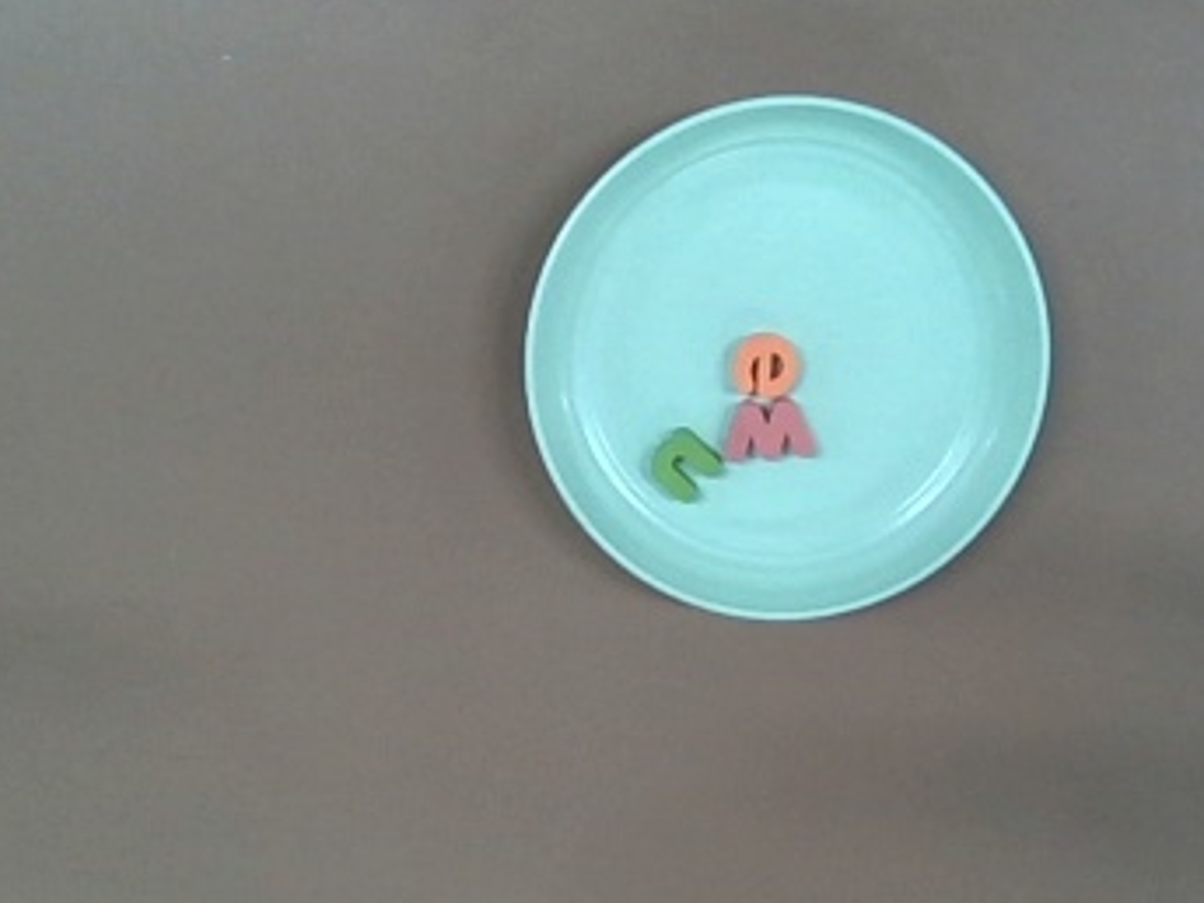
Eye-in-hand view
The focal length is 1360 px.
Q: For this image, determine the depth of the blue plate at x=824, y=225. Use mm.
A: Depth: 519 mm.
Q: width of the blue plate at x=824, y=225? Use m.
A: Around 0.198 m across.
